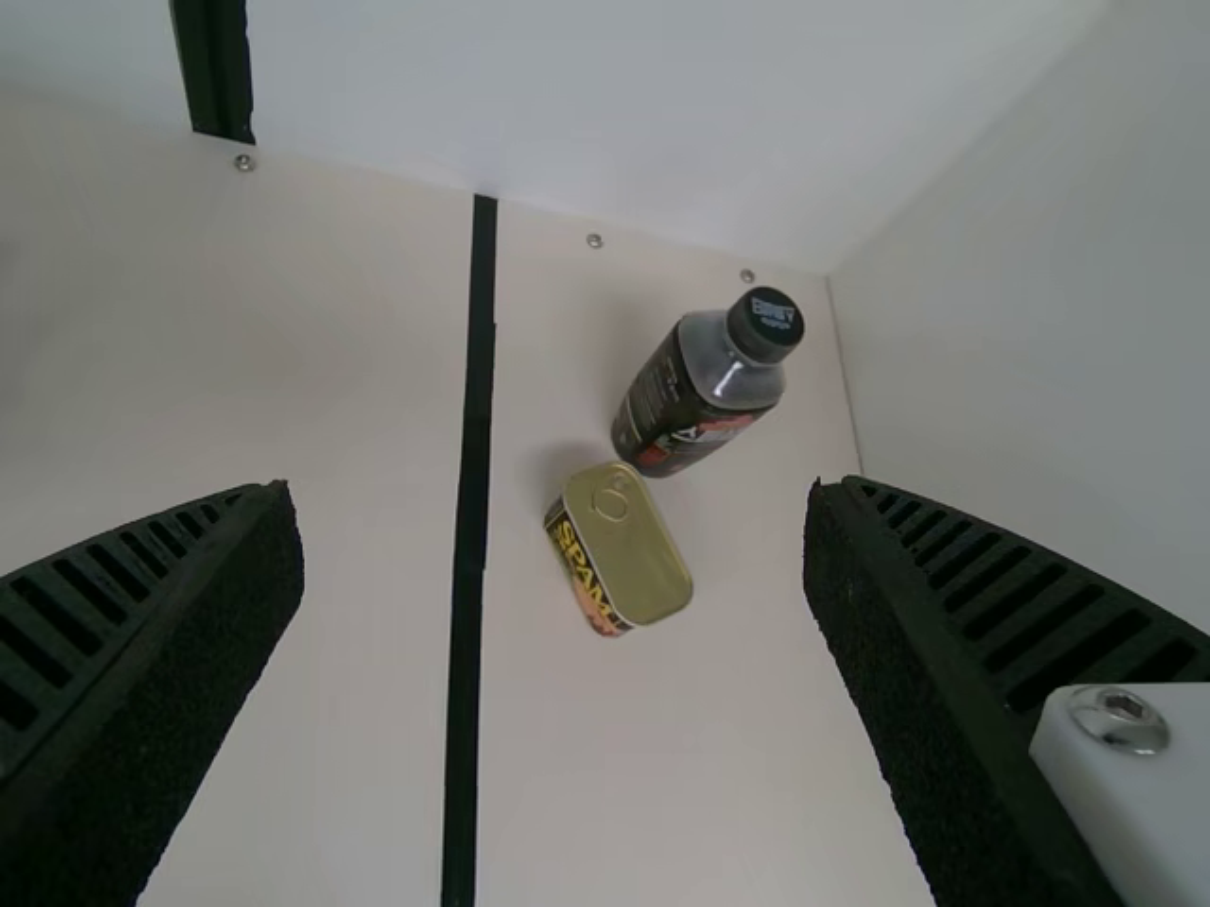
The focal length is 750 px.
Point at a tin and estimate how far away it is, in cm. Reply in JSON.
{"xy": [636, 548], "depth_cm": 44.4}
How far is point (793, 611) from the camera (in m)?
0.524
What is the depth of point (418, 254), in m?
0.530
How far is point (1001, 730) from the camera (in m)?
0.066
